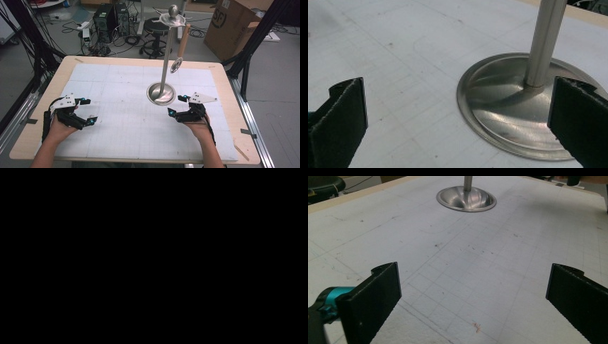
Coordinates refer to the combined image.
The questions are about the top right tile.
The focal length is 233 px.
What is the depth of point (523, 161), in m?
0.179
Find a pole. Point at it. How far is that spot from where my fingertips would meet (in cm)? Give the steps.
Where the fingertips would meet: at (451, 98), depth ≈ 11.2 cm
Pole: at (549, 17), depth ≈ 18.1 cm
Ahead = object depth - fingertip depth = 18.1 - 11.2 = 6.9 cm
Right of the fingertips ≈ 8.3 cm
Down from the fingertips ≈ -5.8 cm
Distance = √(ahead² + right² + down²) = √(6.9² + 8.3² + (-5.8)²) = 12.3 cm
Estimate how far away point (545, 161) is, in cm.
17.9
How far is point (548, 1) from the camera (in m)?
0.176
